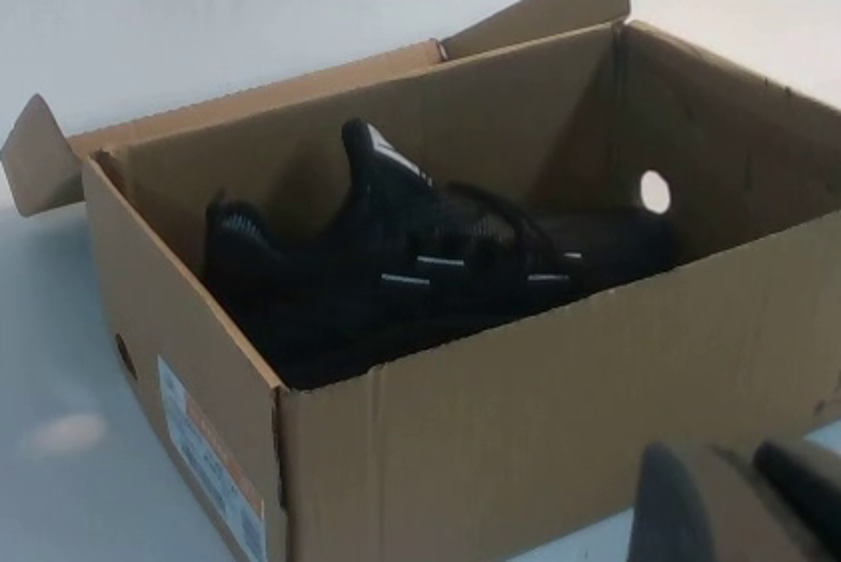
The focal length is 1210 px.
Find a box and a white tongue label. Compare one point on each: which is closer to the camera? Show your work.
Box: pixel (370, 489), depth ≈ 43.9 cm
White tongue label: pixel (380, 143), depth ≈ 57.0 cm
Depths: 43.9 < 57.0
Closer to the camera: box
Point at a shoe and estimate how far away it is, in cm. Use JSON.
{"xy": [420, 267], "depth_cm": 56.8}
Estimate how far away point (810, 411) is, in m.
0.545
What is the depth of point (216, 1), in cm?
88.4
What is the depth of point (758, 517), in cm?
9.3
